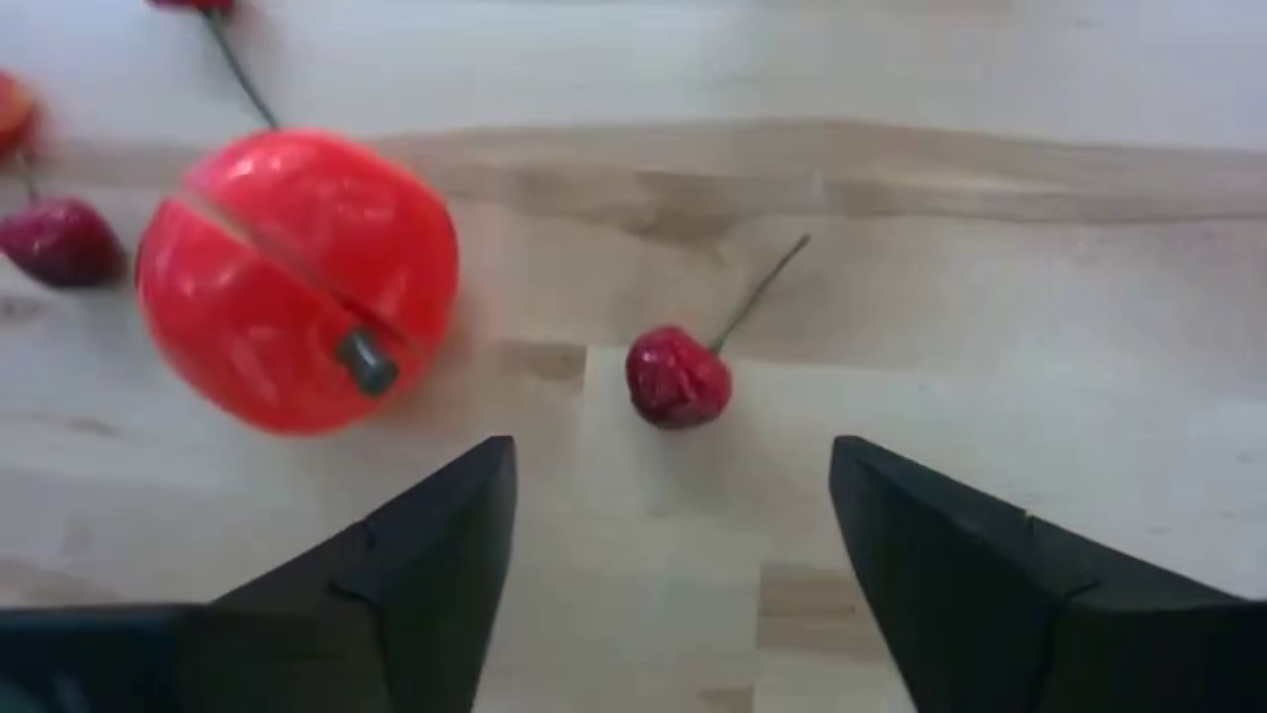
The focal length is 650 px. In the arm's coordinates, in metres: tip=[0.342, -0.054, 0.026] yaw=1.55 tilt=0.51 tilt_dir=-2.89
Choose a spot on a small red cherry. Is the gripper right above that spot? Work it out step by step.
Small red cherry: at (678, 377)
Where the gripper would land: (702, 455)
Gap right in the picture ≈ -0.004 m
Gap up in the picture ≈ 0.016 m
Picture right, in the arm's axes = (cos(yaw), sin(yaw)) = (cos(1.55), sin(1.55)) = (0.021, 1.000)
Picture up, in the arm's axes = (-sin(yaw), cos(yaw)) = (-1.000, 0.021)
Move = gap right × picture right + gap up × picture up = -0.004 × (0.021, 1.000) + 0.016 × (-1.000, 0.021) = (-0.016, -0.004) m
Target = tip + move = (0.342, -0.054) + (-0.016, -0.004) = (0.326, -0.058) m
Length of the move = √((-0.016)² + (-0.004)²) = 0.016 m
Lined up (within 0.02 m)? 0.016 < 0.02, so yes
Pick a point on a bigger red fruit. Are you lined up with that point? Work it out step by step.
Bigger red fruit: at (297, 278)
Where the gripper would land: (702, 455)
Gap right in the picture ≈ -0.068 m
Gap up in the picture ≈ 0.031 m
Picture right, in the arm's axes = (cos(yaw), sin(yaw)) = (cos(1.55), sin(1.55)) = (0.021, 1.000)
Picture up, in the arm's axes = (-sin(yaw), cos(yaw)) = (-1.000, 0.021)
Move = gap right × picture right + gap up × picture up = -0.068 × (0.021, 1.000) + 0.031 × (-1.000, 0.021) = (-0.032, -0.067) m
Target = tip + move = (0.342, -0.054) + (-0.032, -0.067) = (0.310, -0.121) m
Length of the move = √((-0.032)² + (-0.067)²) = 0.074 m
Lined up (within 0.02 m)? 0.074 ≥ 0.02, so no
